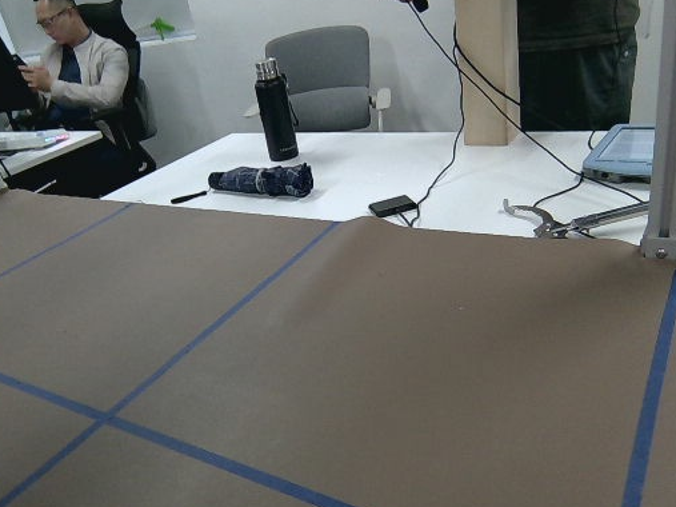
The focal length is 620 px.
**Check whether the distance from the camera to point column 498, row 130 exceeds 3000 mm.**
No

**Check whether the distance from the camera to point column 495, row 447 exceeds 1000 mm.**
No

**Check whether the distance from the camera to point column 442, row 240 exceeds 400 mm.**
Yes

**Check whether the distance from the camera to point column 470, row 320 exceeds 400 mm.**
Yes

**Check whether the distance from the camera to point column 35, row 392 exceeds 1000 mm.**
No

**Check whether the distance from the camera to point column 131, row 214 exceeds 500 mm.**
Yes

